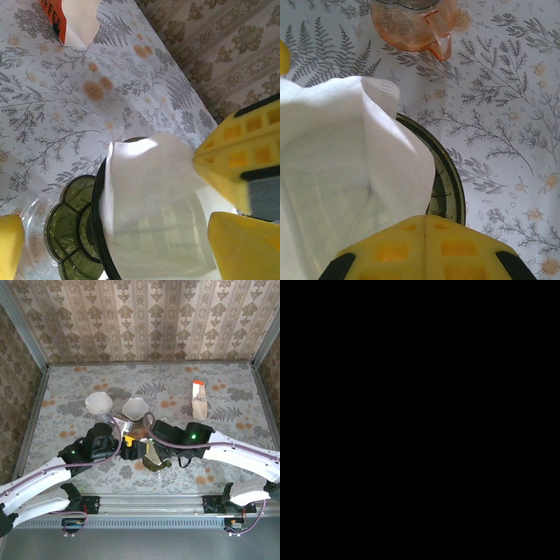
Please find the distance between the filter pack at (69, 20) and the gripper's fingertips. (Unit: cm) Round it. Just the number. Answer: 35
